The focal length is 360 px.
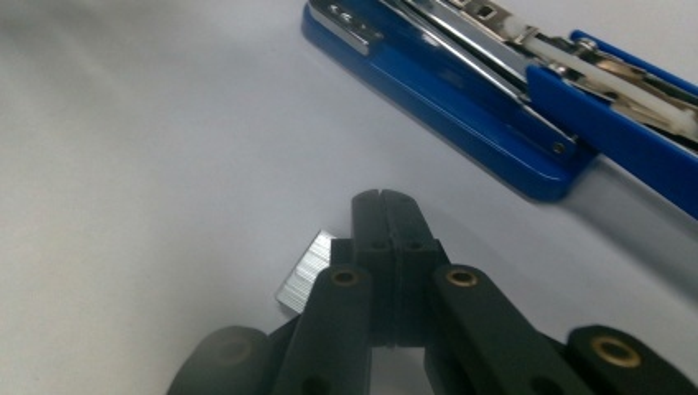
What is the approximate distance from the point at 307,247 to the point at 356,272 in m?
0.05

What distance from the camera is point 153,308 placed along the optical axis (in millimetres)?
107

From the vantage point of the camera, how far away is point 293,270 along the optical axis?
0.11 meters

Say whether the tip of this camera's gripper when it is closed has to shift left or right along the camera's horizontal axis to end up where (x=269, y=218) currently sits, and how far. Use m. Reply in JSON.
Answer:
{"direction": "left", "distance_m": 0.035}

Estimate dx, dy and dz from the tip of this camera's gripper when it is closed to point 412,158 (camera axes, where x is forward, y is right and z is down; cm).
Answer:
(1.6, 1.4, -2.0)

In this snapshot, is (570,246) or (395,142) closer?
(570,246)

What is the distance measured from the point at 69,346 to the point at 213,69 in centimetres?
11.4

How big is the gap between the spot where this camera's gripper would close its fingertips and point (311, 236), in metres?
0.02

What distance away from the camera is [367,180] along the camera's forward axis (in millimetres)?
125

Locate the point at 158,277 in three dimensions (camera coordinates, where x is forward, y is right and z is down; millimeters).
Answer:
(112, -59, 25)

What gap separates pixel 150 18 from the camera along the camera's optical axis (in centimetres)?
17.5

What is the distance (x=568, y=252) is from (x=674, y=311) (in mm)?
30

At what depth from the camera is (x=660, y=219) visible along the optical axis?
0.11 metres

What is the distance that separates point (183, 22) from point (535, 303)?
0.624ft

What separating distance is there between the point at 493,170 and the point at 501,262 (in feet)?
0.11

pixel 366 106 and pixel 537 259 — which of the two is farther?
pixel 366 106

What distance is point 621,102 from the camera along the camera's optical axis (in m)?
0.10

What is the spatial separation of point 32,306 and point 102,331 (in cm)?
2.6

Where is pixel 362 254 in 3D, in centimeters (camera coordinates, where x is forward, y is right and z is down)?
(7.5, 0.3, 1.2)

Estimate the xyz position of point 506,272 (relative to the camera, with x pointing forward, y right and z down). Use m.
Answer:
(0.107, 0.047, 0.023)

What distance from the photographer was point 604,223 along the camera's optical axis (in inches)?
4.45

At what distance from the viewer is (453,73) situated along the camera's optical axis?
126 mm

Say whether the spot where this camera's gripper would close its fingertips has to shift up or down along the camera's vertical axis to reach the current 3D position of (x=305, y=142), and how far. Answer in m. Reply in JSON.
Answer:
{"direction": "up", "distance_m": 0.027}

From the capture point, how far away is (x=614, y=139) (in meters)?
0.10
